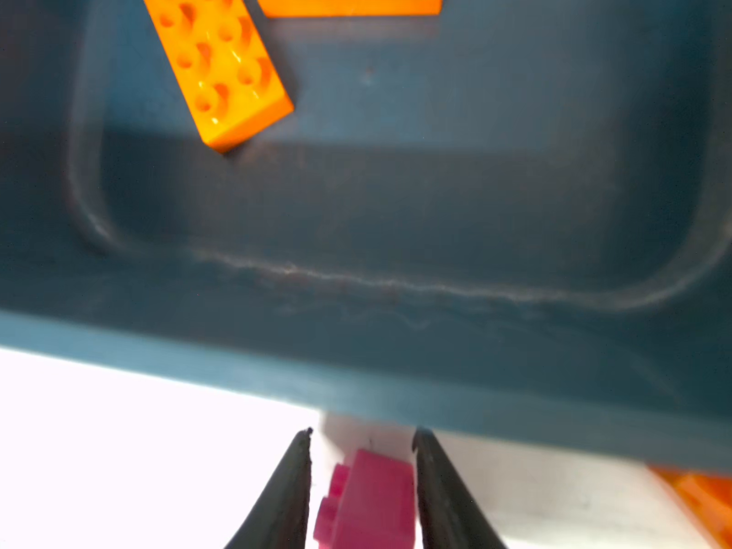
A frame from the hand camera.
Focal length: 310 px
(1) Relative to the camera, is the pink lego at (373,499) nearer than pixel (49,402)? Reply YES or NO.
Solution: YES
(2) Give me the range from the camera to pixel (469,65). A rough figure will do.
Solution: approx. 10 centimeters
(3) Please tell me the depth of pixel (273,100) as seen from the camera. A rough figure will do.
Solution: approx. 10 centimeters
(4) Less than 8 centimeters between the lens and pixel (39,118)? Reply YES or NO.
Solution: NO
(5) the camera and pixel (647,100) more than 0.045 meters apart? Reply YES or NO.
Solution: YES
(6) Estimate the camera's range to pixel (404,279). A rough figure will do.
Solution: approx. 10 centimeters
